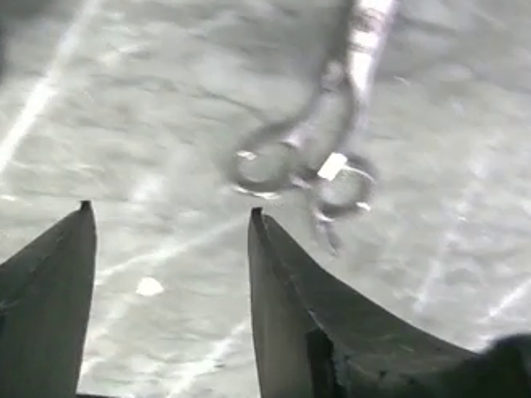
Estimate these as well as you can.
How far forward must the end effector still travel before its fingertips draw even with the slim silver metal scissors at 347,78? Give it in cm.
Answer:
7.6 centimetres.
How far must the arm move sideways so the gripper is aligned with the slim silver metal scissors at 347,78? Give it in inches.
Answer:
Right 2.3 inches.
